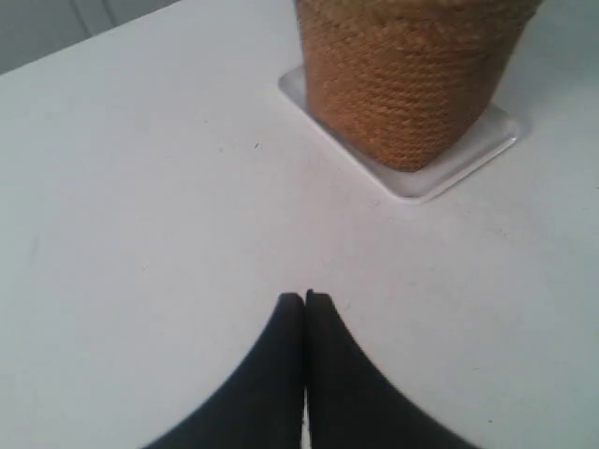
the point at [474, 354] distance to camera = 0.384 meters.
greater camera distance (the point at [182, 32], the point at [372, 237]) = The point at [182, 32].
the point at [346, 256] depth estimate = 0.447 meters.
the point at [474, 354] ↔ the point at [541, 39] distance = 0.486 meters.
